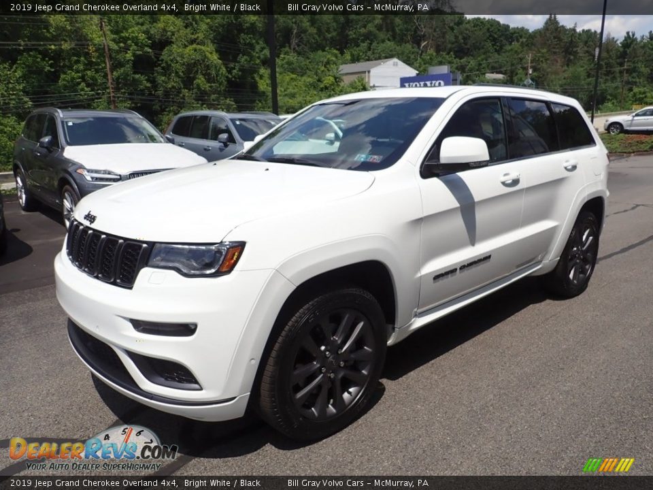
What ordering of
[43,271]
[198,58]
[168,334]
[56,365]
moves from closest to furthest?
[168,334] < [56,365] < [43,271] < [198,58]

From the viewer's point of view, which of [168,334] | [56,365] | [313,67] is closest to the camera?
[168,334]

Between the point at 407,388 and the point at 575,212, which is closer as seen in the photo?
the point at 407,388

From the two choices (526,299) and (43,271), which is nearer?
(526,299)

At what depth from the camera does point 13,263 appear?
6.31 meters

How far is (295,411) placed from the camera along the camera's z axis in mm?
2656

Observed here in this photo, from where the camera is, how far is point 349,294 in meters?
2.76

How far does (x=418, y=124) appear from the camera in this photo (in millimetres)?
3393

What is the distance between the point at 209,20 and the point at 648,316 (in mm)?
50643

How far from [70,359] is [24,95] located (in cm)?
3564

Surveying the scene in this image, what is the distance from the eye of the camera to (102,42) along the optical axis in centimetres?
3869

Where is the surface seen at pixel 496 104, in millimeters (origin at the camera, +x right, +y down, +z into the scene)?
(1247, -1032, 3932)

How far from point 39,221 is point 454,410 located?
7718mm

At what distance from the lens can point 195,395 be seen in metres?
2.38

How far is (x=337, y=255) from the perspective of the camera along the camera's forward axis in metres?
2.64

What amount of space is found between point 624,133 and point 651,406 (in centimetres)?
3100

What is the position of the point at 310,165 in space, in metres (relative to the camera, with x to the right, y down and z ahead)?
(-0.10, -0.50, 3.35)

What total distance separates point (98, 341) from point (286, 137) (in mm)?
2040

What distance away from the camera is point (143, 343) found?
236 centimetres

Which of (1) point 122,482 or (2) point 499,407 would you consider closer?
(1) point 122,482

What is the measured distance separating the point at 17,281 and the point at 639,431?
5.71 metres

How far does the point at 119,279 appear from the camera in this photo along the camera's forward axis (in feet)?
8.22

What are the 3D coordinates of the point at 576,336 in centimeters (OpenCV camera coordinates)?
(194, 71, 415)
